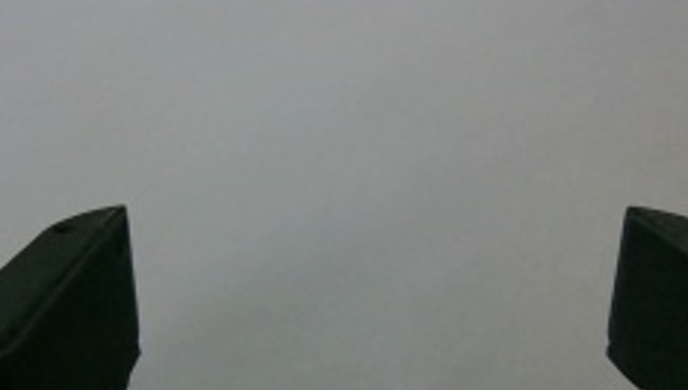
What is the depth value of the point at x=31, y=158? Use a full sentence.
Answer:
The point at x=31, y=158 has a depth from the camera of 26.3 cm.
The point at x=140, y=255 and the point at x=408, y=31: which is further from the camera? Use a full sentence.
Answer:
Of the point at x=140, y=255 and the point at x=408, y=31, the more distant from the viewpoint is the point at x=408, y=31.
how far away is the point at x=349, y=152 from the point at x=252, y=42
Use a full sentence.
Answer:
The estimated distance from the point at x=349, y=152 to the point at x=252, y=42 is 8.8 cm.
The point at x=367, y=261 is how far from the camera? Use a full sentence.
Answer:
The point at x=367, y=261 has a depth from the camera of 20.8 cm.
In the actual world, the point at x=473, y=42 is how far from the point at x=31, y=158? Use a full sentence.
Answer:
The vector from the point at x=473, y=42 to the point at x=31, y=158 has a length of 19.2 cm.
